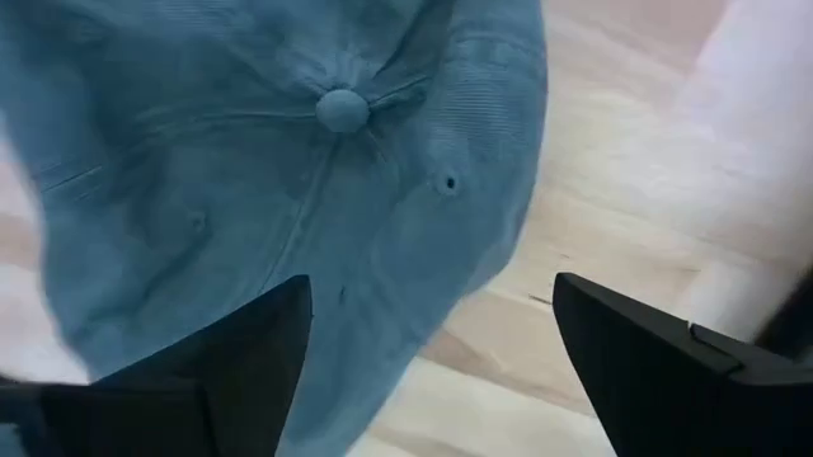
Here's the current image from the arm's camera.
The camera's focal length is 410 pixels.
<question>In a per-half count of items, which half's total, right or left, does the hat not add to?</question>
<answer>right</answer>
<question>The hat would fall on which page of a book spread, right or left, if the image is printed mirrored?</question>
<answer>right</answer>
